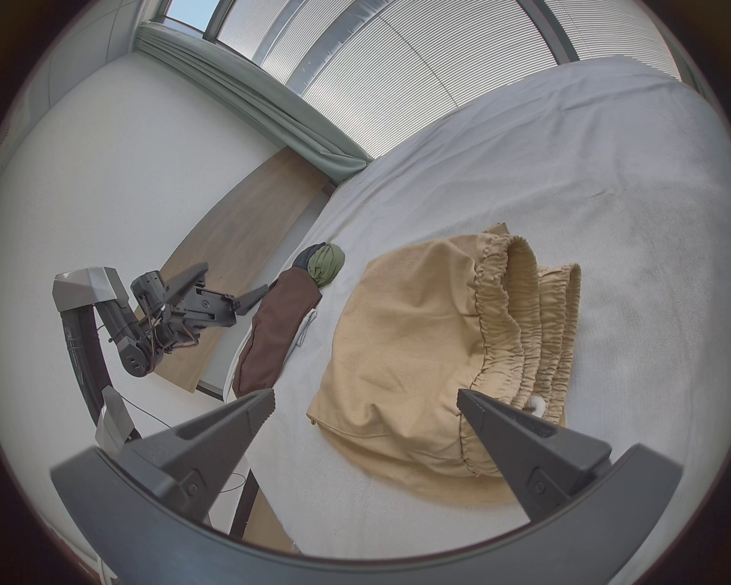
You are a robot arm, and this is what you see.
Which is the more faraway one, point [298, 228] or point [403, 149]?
point [298, 228]
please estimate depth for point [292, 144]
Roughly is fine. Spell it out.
one hundred two centimetres
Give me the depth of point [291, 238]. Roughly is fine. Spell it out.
one hundred seven centimetres
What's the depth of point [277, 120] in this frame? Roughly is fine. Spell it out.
ninety-one centimetres
